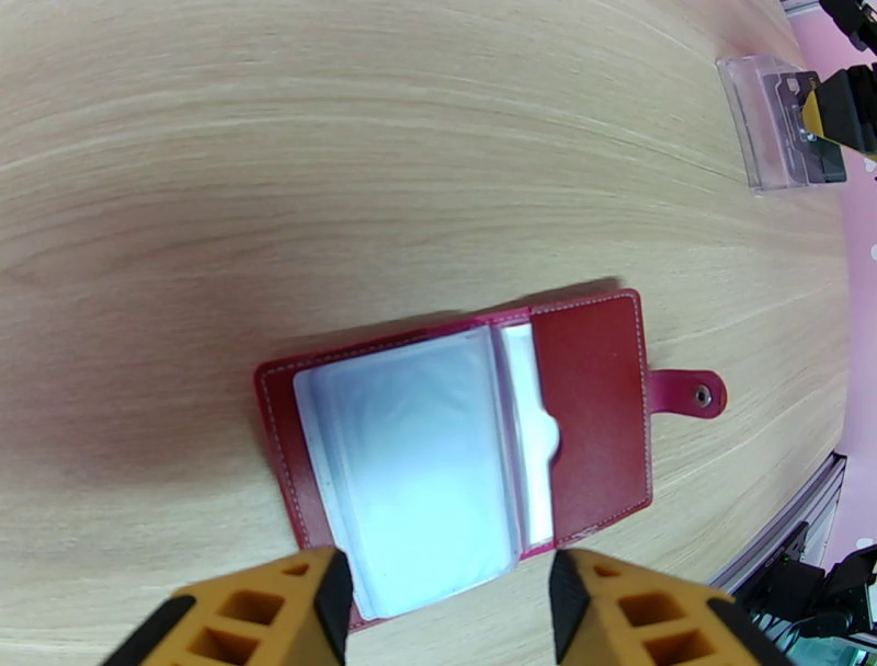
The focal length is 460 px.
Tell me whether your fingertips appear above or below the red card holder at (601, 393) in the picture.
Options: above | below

below

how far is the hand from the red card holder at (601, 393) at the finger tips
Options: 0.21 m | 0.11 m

0.11 m

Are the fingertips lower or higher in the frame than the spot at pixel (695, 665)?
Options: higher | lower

higher

